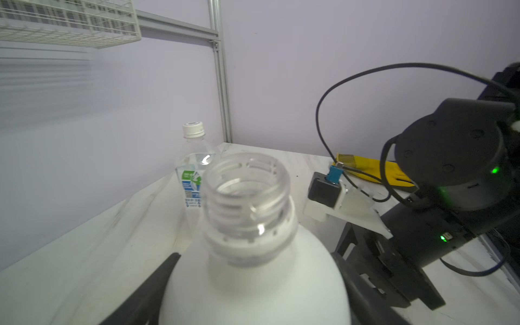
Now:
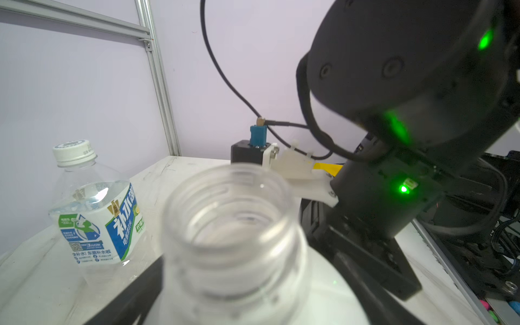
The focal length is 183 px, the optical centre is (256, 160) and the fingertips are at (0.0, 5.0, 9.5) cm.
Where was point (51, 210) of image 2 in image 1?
[178, 167]
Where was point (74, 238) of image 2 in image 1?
[188, 188]
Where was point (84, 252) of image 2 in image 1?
[192, 199]
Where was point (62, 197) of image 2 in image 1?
[185, 159]
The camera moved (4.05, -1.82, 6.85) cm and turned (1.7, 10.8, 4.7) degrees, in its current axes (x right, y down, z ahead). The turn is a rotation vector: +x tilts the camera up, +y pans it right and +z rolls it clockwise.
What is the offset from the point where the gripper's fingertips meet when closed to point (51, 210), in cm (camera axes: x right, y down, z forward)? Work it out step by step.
Same point in image 1: (178, 167)
Lens distortion: small
Corrected for the turn = (178, 167) rotated by (-1.7, -10.8, -4.7) degrees = (134, 182)
Parallax in x = 134 - 51 = 83 px
Pixels from centre = 134 - 256 = -122 px
Depth = (focal length · move right - pixels from centre · move ahead) / parallax = (183 · 4.05 - (-122) · 6.85) / 83 = (741.15 - (-835.7)) / 83 = 1576.85 / 83 = 19.0 cm
Right of the camera ≈ -21.3 cm
Down from the camera ≈ 4.9 cm
Offset = (right, down, depth) - fingertips = (-21.3, 4.9, 19.0) - (0.0, 5.0, 9.5) = (-21.3, -0.1, 9.5) cm
Would the fingertips close on that exact spot? no
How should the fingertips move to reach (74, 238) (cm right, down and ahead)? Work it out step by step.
Same point in image 1: (188, 188)
Lens distortion: small
Corrected for the turn = (188, 188) rotated by (-1.7, -10.8, -4.7) degrees = (148, 204)
Parallax in x = 148 - 74 = 74 px
Pixels from centre = 148 - 256 = -108 px
Depth = (focal length · move right - pixels from centre · move ahead) / parallax = (183 · 4.05 - (-108) · 6.85) / 74 = (741.15 - (-739.8)) / 74 = 1480.95 / 74 = 20.0 cm
Right of the camera ≈ -19.9 cm
Down from the camera ≈ 8.1 cm
Offset = (right, down, depth) - fingertips = (-19.9, 8.1, 20.0) - (0.0, 5.0, 9.5) = (-19.9, 3.1, 10.5) cm
Would the fingertips close on that exact spot? no
